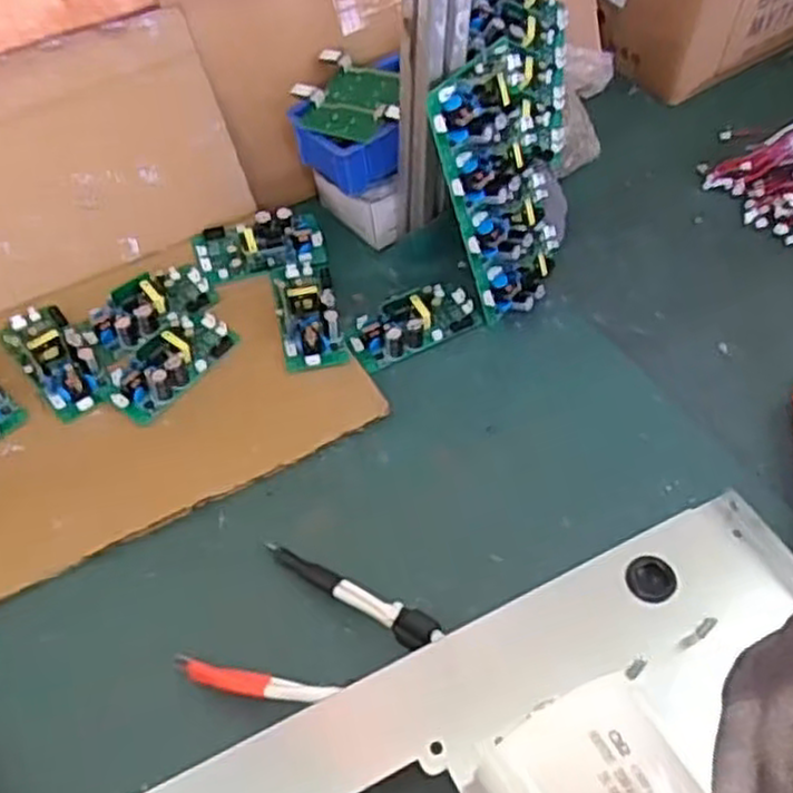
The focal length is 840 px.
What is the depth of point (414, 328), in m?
0.741
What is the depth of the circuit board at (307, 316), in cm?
75.1
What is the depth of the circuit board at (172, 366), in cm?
71.3
